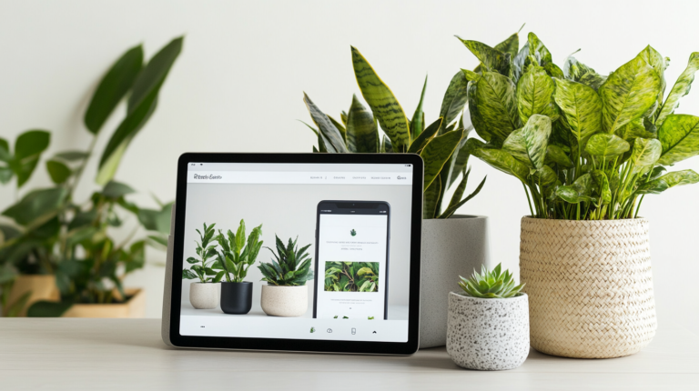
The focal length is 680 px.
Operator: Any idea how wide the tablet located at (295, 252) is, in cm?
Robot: To fit around the tablet located at (295, 252), the fingers should spread 25.3 centimetres.
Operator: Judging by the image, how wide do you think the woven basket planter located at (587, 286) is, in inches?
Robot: Width-wise, the woven basket planter located at (587, 286) comes in at 5.6 inches.
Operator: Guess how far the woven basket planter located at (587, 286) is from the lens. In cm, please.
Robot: The z-distance from the camera to the woven basket planter located at (587, 286) is 63.4 centimetres.
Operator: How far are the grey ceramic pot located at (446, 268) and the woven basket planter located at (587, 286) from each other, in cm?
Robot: The straight-line distance between the grey ceramic pot located at (446, 268) and the woven basket planter located at (587, 286) is 13.8 centimetres.
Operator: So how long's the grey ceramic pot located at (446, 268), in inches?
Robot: In real life, the grey ceramic pot located at (446, 268) is about 5.6 inches long.
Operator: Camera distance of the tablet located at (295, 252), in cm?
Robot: The depth of the tablet located at (295, 252) is 68.3 centimetres.
